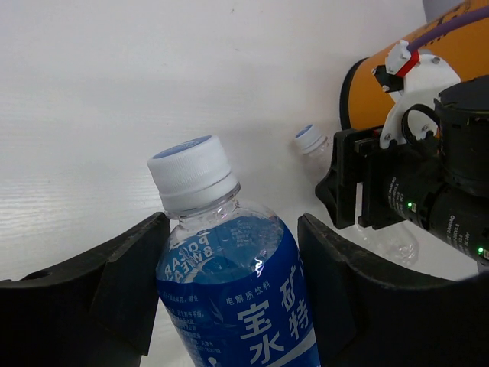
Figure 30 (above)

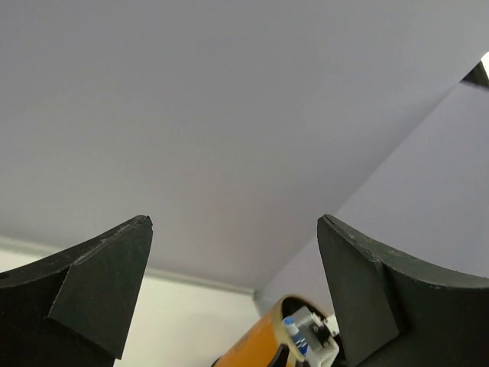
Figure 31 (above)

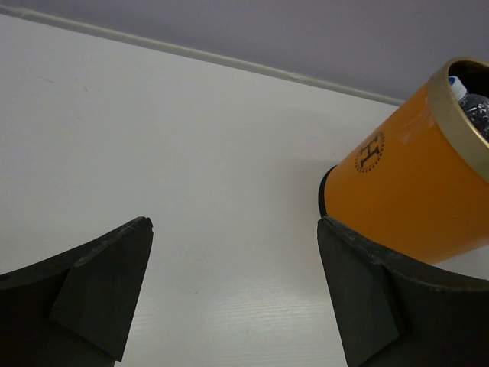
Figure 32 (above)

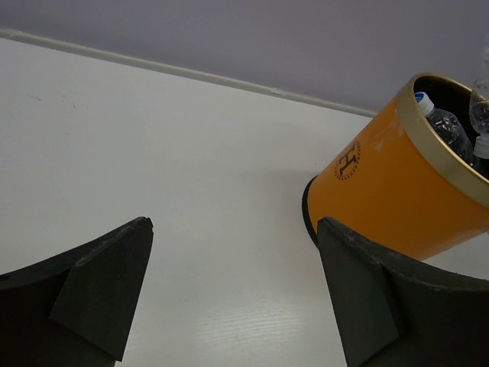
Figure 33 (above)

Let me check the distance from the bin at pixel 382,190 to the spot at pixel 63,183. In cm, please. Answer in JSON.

{"answer_cm": 43.7}

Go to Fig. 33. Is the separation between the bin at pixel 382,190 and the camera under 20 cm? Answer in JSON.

{"answer": false}

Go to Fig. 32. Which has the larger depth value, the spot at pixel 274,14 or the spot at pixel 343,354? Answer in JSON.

{"answer": "spot at pixel 274,14"}

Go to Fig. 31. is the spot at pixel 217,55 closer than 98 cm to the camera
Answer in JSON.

{"answer": true}

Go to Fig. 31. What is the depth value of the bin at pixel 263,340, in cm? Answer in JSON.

{"answer_cm": 58.9}

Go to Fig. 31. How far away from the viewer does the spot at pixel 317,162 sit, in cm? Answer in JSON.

{"answer_cm": 83.9}

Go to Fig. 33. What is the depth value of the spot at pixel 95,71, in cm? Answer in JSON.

{"answer_cm": 55.4}

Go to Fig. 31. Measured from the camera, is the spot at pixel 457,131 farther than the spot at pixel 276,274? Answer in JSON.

{"answer": false}

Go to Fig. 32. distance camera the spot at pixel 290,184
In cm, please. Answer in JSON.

{"answer_cm": 52.1}

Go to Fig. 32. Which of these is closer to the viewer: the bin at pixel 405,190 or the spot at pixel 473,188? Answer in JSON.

{"answer": "spot at pixel 473,188"}

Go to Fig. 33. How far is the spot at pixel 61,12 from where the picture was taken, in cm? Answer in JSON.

{"answer_cm": 54.2}

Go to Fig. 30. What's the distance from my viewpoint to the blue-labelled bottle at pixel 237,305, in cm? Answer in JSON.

{"answer_cm": 9.7}

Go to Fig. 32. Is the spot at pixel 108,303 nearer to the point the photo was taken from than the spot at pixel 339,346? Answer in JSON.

{"answer": true}

